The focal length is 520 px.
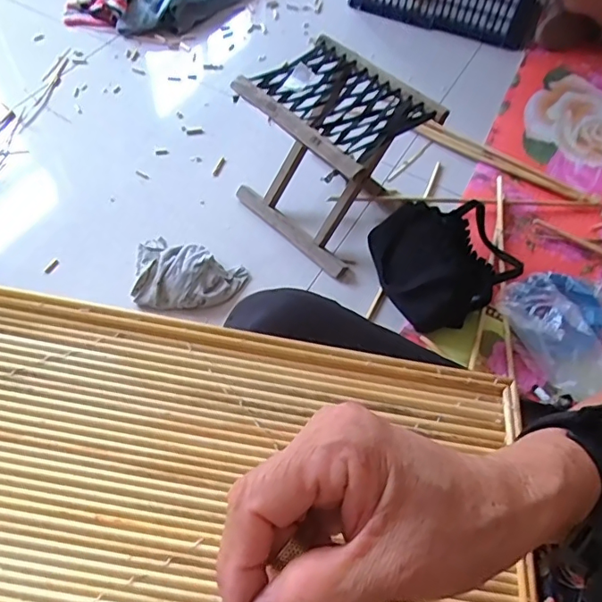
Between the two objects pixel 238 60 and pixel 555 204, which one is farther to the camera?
pixel 238 60

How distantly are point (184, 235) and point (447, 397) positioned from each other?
0.73 m

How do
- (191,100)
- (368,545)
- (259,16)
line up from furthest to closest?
(259,16) > (191,100) > (368,545)

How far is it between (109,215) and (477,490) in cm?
94.3

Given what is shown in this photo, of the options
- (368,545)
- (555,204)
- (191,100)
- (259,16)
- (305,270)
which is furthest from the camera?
(259,16)

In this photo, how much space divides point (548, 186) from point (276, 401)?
98.7 centimetres

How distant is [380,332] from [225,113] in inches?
34.52

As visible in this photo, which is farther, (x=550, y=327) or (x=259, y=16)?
(x=259, y=16)

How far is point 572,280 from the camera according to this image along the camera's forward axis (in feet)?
2.93

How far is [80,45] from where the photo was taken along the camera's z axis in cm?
123.8

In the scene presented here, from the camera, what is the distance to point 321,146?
76.9 cm

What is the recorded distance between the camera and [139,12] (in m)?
1.24

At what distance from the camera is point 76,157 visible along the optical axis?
1.09 m

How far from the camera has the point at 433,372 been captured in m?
0.35

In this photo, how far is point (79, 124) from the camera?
1123mm

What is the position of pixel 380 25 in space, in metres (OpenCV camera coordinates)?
(0.215, -0.741, 1.397)

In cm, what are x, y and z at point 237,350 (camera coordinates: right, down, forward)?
(-4.3, 3.4, 35.4)

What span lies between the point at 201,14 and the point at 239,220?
66.6cm

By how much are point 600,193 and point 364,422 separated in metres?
1.17

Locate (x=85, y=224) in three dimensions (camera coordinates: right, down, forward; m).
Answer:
(-0.408, -0.145, 0.983)

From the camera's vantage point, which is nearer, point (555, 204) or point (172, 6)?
point (555, 204)

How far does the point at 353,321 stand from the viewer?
0.43m

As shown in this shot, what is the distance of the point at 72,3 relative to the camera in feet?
4.17
